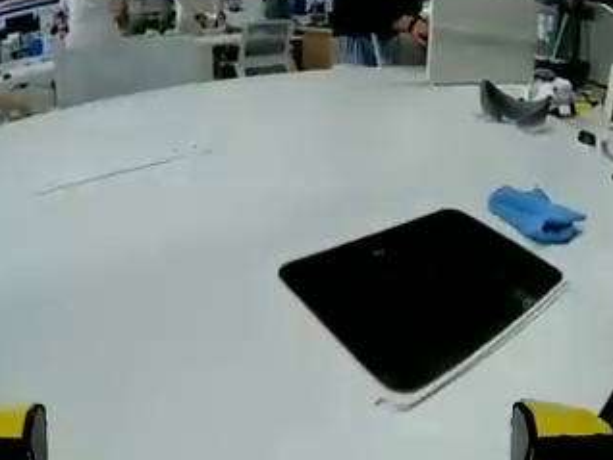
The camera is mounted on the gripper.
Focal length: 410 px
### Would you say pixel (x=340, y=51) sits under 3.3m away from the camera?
yep

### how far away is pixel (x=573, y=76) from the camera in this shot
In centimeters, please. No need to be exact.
161cm

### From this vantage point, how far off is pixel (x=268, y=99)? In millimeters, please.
962mm

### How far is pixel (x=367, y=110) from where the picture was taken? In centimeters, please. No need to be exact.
87cm

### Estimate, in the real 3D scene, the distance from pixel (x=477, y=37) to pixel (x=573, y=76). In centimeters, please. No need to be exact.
90cm

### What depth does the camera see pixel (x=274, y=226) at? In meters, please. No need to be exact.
0.43m

